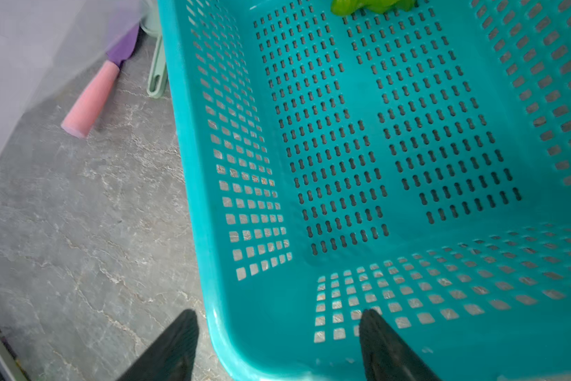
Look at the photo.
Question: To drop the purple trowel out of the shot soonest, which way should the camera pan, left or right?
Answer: right

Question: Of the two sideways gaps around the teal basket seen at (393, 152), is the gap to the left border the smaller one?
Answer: no

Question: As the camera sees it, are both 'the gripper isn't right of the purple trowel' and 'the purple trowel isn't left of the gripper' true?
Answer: no

